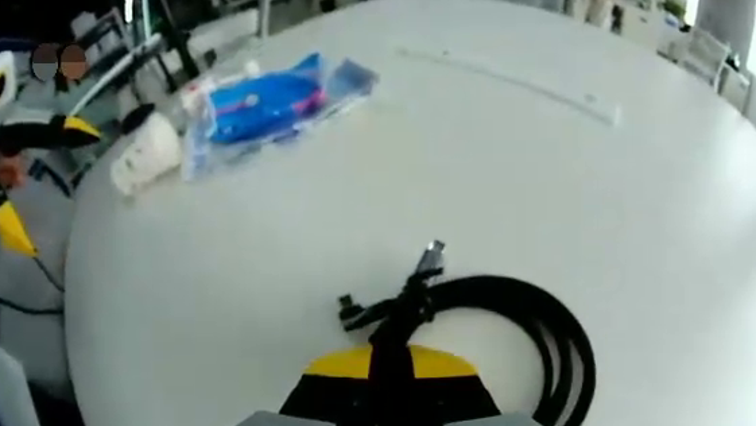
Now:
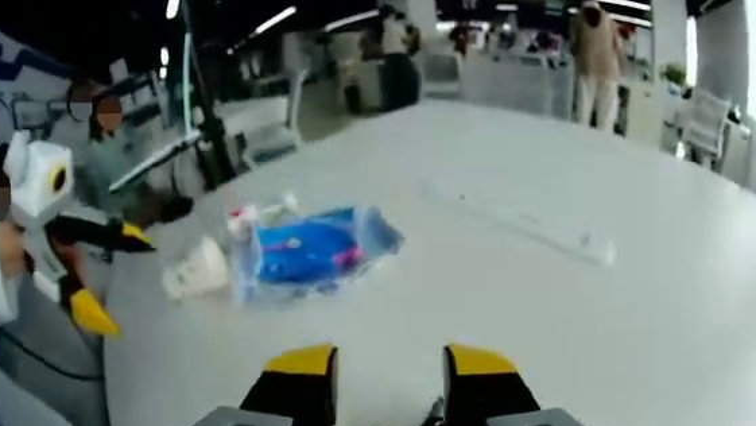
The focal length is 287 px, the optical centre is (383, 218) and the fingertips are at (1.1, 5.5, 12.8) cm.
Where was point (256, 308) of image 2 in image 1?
[208, 175]
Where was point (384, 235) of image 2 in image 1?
[354, 77]
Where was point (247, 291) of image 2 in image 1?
[198, 160]
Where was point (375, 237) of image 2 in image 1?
[343, 81]
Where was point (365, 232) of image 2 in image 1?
[332, 79]
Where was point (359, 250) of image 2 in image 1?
[324, 94]
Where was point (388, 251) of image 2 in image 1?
[359, 91]
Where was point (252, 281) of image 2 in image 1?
[204, 148]
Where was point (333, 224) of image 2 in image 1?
[295, 73]
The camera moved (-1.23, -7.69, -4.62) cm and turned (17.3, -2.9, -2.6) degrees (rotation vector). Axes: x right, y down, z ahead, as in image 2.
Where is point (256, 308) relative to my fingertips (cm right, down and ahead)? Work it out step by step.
In image 1: (208, 175)
Lens distortion: too large to triangulate
Depth ≈ 29.7 cm
Right of the camera ≈ -14.8 cm
Down from the camera ≈ 10.4 cm
From the fingertips = (right, down, depth) - fingertips = (-14.8, 10.4, 29.7) - (1.1, 5.5, 12.8) = (-15.9, 4.9, 16.9) cm
Is that point where the fingertips would close? no
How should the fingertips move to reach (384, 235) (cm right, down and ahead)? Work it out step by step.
In image 1: (354, 77)
Lens distortion: too large to triangulate
Depth ≈ 34.1 cm
Right of the camera = (x - centre x) * depth / focal length = (384 - 383) * 34.1 / 287 = 0.1 cm
Down from the camera = (y - centre y) * depth / focal length = (235 - 218) * 34.1 / 287 = 2.0 cm
From the fingertips = (right, down, depth) - fingertips = (0.1, 2.0, 34.1) - (1.1, 5.5, 12.8) = (-1.0, -3.5, 21.3) cm
Is that point where the fingertips would close? no
